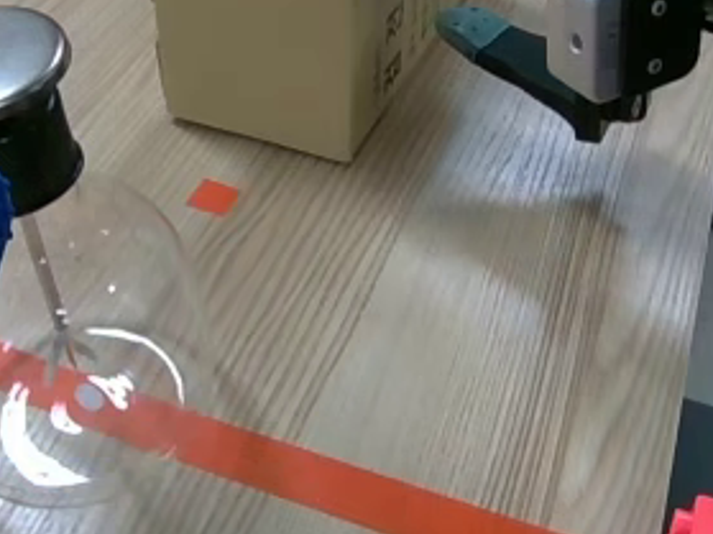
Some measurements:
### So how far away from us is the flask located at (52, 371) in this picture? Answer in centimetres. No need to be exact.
Approximately 30cm.

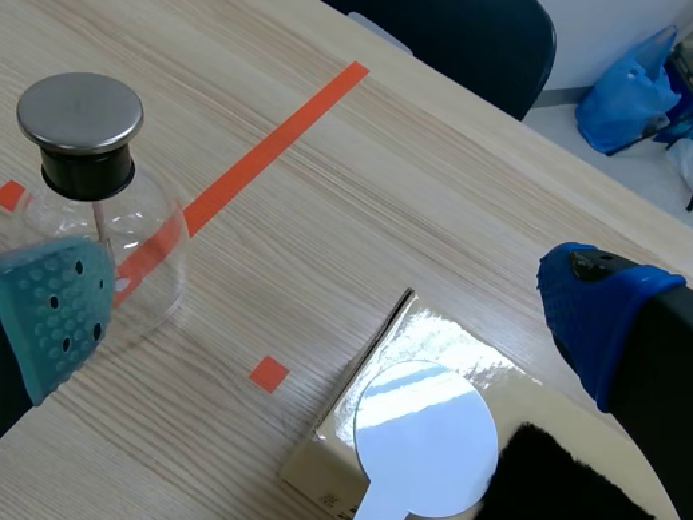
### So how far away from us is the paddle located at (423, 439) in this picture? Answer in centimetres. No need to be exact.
Approximately 24cm.

